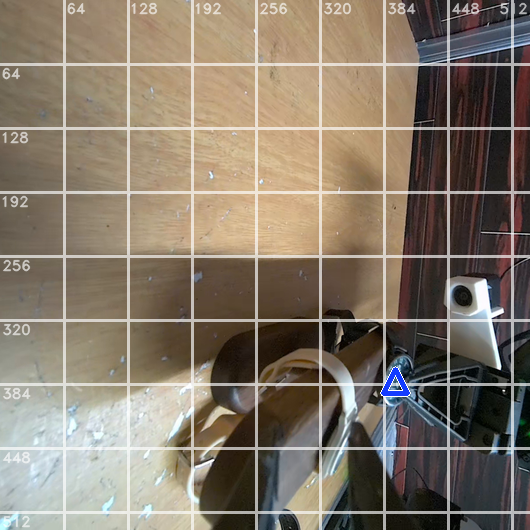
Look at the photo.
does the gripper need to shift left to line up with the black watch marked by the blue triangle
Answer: no
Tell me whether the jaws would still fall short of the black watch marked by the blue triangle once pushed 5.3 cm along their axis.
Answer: yes
